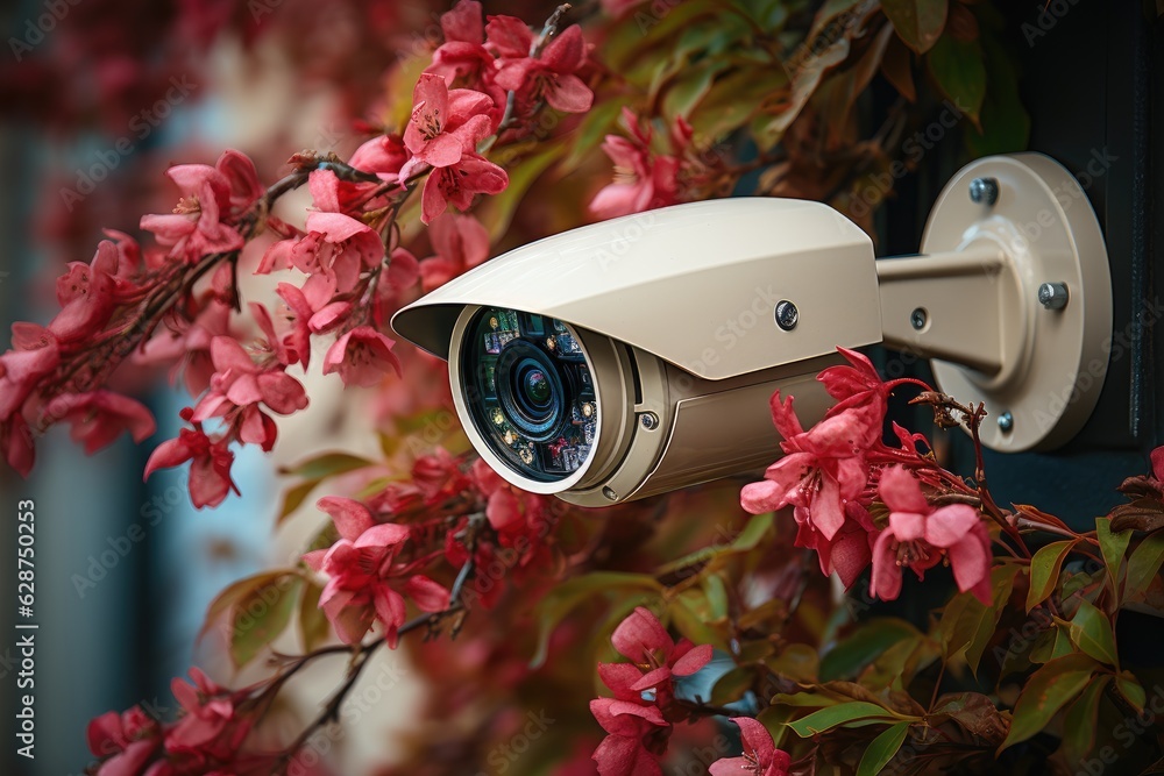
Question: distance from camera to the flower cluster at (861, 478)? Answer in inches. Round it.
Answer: Around 15 inches

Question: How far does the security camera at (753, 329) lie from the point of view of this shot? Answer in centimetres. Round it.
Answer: Around 41 centimetres

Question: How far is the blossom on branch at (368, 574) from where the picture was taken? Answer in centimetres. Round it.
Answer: Around 46 centimetres

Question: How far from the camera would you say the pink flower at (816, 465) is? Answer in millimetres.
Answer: Around 388 millimetres

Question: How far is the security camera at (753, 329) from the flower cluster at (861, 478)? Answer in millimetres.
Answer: Around 56 millimetres

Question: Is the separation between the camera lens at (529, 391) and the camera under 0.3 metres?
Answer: No

